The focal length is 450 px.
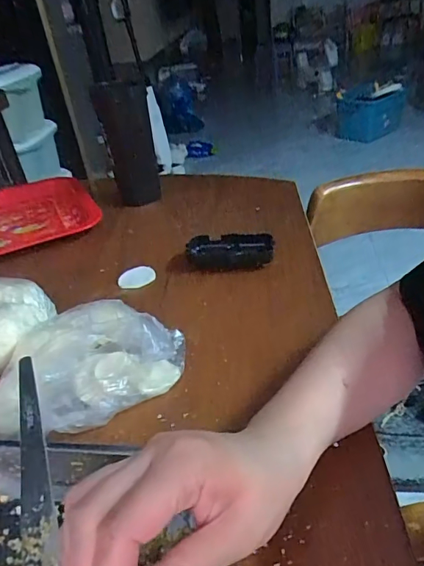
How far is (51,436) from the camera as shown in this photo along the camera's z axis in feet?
1.179

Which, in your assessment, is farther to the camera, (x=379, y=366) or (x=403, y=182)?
(x=403, y=182)

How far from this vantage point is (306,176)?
927mm

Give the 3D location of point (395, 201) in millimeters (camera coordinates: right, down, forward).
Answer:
(416, -183, 1010)

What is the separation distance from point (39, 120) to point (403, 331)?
5.957ft

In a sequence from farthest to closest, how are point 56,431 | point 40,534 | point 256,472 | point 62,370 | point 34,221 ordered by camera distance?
1. point 34,221
2. point 62,370
3. point 56,431
4. point 40,534
5. point 256,472

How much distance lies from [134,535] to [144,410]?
20.7 cm

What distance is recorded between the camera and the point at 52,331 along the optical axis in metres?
0.410

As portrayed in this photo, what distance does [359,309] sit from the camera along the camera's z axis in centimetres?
39.5

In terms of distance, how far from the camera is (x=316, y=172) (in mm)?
934

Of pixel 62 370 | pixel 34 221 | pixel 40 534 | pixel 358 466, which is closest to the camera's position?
pixel 40 534

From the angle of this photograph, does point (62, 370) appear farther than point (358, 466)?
Yes

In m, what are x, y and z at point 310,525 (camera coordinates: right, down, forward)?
(0.066, 0.162, 0.290)

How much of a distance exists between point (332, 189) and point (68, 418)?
772 mm

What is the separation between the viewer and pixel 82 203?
0.801 metres

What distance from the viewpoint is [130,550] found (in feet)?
0.593

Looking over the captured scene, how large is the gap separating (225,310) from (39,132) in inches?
64.46

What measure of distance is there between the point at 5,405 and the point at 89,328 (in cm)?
9.1

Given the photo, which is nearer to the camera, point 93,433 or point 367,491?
point 367,491

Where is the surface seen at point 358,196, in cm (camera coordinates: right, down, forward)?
(32.3, -18.8, 98.4)

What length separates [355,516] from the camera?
0.959 feet

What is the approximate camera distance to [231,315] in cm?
51.9

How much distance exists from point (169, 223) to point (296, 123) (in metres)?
0.288
